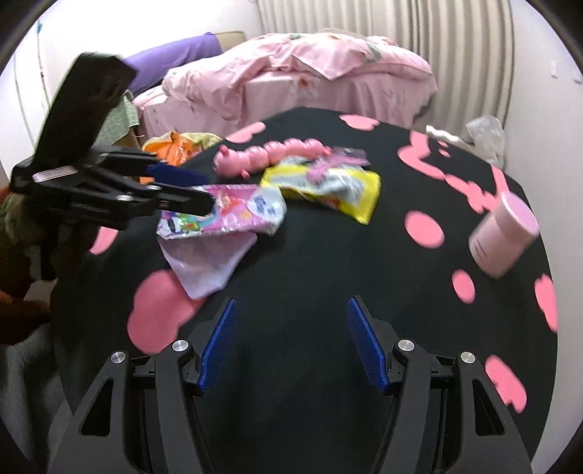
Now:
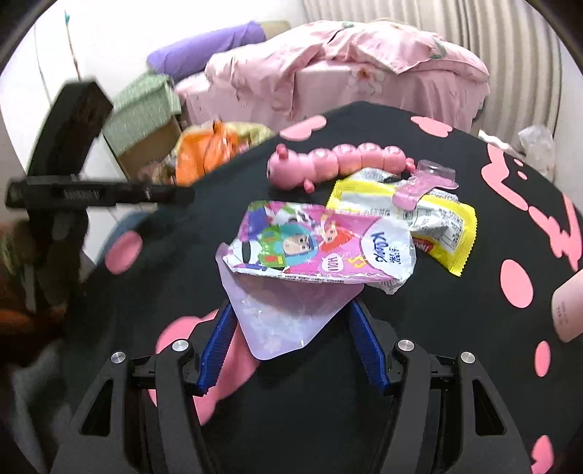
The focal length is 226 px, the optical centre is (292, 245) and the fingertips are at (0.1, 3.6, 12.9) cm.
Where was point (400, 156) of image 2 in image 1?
[318, 146]
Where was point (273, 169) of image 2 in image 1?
[218, 164]
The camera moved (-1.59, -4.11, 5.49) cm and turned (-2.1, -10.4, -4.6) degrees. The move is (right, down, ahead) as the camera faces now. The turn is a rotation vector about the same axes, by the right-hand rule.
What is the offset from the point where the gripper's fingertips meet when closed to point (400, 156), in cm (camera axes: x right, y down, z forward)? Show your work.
Same point in image 1: (318, 146)
Lens distortion: too large to triangulate
Depth ≈ 18.6 cm
Right of the camera ≈ 10.4 cm
Down from the camera ≈ -8.4 cm
From the fingertips = (right, down, depth) - fingertips = (10.4, -8.4, 18.6) - (0.1, 3.6, 12.9) = (10.3, -12.0, 5.7) cm
Would closing now pinch that exact spot? no
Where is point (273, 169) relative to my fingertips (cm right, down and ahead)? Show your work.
Same point in image 1: (218, 164)
Lens distortion: too large to triangulate
Depth ≈ 18.7 cm
Right of the camera ≈ -1.6 cm
Down from the camera ≈ -6.5 cm
From the fingertips = (right, down, depth) - fingertips = (-1.6, -6.5, 18.7) - (0.1, 3.6, 12.9) = (-1.7, -10.1, 5.8) cm
Would closing now pinch that exact spot? no
